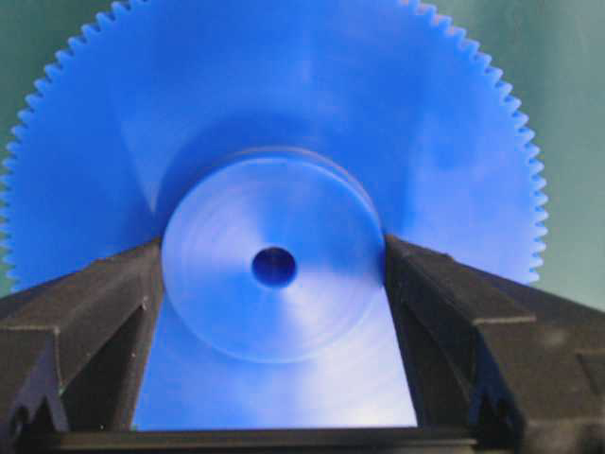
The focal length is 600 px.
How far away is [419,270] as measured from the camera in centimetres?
13.2

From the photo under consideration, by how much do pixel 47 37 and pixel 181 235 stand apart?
13.1 centimetres

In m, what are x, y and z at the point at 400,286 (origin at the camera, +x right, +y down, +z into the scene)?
(0.026, 0.015, 0.146)

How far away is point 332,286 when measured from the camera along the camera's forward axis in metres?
0.166

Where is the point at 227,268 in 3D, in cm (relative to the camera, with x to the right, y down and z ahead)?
(-1.8, 1.2, 16.5)

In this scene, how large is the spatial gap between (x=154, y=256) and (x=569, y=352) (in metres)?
0.104

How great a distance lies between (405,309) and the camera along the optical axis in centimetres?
14.5

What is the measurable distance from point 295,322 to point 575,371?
9.0 centimetres

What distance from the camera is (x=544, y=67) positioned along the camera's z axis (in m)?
0.239

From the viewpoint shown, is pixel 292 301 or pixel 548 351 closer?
pixel 548 351

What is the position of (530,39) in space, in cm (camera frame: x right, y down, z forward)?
(9.4, -7.3, 23.6)

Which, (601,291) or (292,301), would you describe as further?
(601,291)

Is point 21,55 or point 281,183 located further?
point 21,55

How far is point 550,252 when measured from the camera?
26.3 centimetres

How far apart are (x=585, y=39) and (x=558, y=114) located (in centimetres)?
3.1

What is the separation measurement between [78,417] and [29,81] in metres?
0.170

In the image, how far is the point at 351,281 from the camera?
0.166 m

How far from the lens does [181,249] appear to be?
16.3 cm

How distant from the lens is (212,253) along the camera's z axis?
0.163 m

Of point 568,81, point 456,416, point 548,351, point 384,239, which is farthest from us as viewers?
point 568,81

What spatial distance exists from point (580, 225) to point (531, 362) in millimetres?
192

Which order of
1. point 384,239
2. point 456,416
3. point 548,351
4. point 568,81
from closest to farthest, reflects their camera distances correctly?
point 548,351
point 456,416
point 384,239
point 568,81

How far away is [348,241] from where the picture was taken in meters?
0.162
